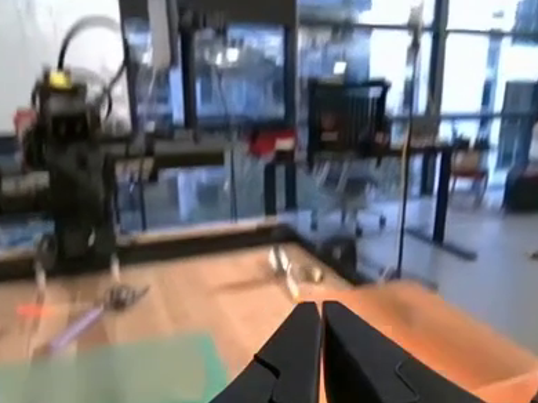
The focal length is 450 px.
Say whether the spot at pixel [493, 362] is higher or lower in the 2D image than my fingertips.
In the 2D image, the spot at pixel [493, 362] appears lower than the fingertips.
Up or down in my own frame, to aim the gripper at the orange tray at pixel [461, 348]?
In the gripper's own frame, pointing straight at the orange tray at pixel [461, 348] requires the gripper to move down.
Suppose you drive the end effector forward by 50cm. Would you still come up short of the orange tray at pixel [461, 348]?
no
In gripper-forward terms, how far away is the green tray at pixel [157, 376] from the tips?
23cm.
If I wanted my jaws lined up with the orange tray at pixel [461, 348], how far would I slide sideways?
Roughly 16cm to the right for the orange tray at pixel [461, 348].
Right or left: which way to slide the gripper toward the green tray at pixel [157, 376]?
Left, as far as I can tell.
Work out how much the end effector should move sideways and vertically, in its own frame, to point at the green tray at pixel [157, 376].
Aligning the claw with the green tray at pixel [157, 376] in the gripper frame takes 12cm to the left and 19cm down.
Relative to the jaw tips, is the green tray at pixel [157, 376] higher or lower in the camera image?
The green tray at pixel [157, 376] is lower in the camera image.
